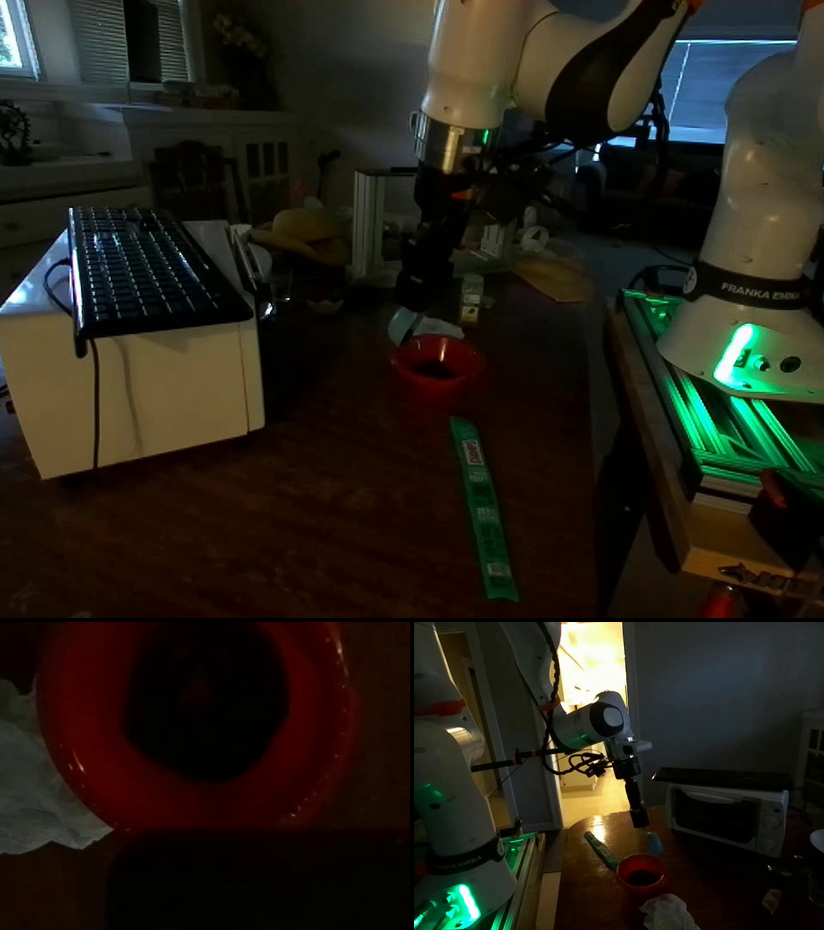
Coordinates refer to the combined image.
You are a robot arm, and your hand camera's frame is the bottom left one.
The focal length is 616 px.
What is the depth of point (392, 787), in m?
0.337
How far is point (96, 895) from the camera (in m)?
0.417
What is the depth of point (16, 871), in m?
0.420
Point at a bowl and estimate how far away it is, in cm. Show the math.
Pixel: (90, 716)
Endpoints: (35, 696), (349, 684)
Size in the image = sqrt((349 - 35)^2 + (696 - 684)^2) = 314 px
Real size: about 14.7 cm
Depth = focal length * real size / size in the image = 616 * 14.7 / 314 = 28.8 cm
